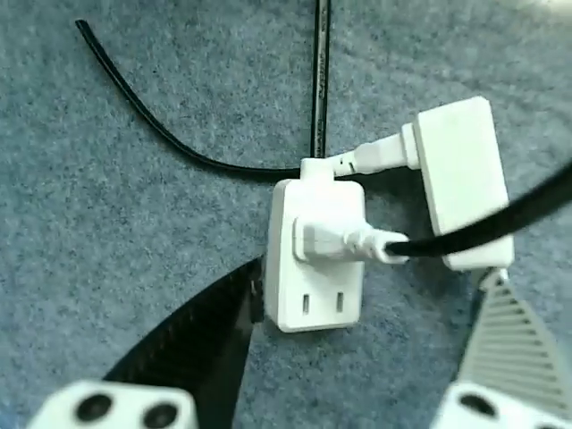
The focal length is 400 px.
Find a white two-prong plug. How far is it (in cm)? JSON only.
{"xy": [323, 239], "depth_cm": 11.7}
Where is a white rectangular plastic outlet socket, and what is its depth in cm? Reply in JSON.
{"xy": [315, 297], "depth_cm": 12.9}
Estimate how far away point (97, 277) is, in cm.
17.7
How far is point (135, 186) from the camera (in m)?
0.167
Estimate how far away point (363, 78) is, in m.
0.139
